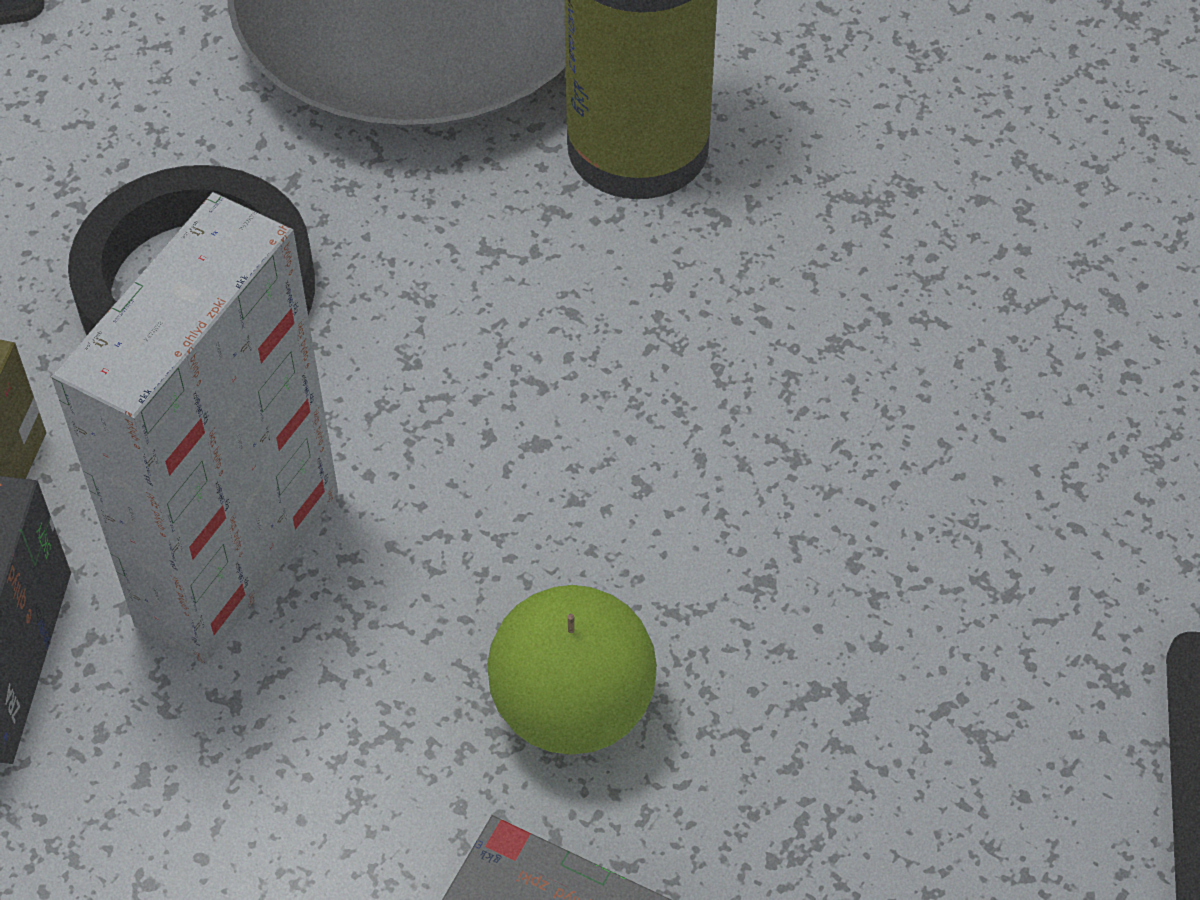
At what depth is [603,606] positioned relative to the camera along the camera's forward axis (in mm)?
874

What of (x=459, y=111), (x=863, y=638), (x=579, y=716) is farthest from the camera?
(x=459, y=111)

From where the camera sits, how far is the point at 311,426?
91.6cm

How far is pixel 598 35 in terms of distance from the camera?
3.217 ft

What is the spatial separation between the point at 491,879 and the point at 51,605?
21.8cm

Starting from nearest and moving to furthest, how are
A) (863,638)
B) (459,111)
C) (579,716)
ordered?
1. (579,716)
2. (863,638)
3. (459,111)

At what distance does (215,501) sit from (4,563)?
83 mm

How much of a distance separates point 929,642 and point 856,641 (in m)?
0.029

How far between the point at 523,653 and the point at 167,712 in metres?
0.152

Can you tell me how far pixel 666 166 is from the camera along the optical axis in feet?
3.427

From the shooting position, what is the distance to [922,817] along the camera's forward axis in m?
0.886

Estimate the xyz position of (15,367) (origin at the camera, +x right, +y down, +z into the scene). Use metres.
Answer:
(-0.236, -0.033, 0.939)

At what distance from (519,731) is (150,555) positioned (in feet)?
0.502

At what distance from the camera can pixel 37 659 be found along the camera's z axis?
3.001ft

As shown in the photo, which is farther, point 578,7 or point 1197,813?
point 578,7

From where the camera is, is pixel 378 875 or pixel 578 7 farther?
pixel 578 7

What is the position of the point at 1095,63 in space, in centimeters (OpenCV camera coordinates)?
(23.6, -18.4, 110.7)

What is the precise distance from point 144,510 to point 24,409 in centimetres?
14.5

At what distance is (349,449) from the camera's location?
0.982 m

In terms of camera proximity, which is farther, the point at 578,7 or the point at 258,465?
the point at 578,7

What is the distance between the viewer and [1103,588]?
3.095ft

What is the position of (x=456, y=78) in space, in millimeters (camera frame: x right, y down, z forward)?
(-68, -175, 1096)

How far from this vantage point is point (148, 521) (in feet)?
2.766
